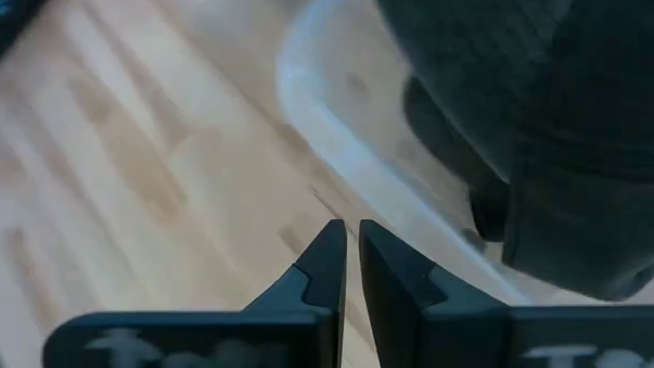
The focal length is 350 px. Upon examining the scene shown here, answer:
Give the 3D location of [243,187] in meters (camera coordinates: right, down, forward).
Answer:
(-0.070, 0.003, 0.296)

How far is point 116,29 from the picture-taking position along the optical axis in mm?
367

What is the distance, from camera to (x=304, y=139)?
283 millimetres

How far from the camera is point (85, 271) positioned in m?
0.338

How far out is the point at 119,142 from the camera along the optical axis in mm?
345

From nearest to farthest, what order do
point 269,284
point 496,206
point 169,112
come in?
point 496,206, point 269,284, point 169,112

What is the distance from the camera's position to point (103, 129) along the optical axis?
1.164 ft

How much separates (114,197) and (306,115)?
0.683 ft

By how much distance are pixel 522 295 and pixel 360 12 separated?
9.35 inches

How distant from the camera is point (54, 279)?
34.9cm

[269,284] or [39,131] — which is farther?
[39,131]

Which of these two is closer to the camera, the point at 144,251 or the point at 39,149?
the point at 144,251

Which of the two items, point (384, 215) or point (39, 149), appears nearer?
point (384, 215)

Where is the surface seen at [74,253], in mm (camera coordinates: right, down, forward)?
(-251, 69, 346)

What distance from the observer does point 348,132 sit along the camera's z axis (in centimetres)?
27.2

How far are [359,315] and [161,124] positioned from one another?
0.248 m

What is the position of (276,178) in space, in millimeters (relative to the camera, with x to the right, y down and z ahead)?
(-41, -4, 287)

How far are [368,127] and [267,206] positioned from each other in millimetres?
102

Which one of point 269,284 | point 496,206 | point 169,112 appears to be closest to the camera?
point 496,206

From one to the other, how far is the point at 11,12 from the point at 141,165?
26.8 cm

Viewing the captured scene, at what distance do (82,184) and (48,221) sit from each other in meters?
0.059

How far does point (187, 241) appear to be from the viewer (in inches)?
12.06

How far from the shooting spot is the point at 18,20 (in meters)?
0.407
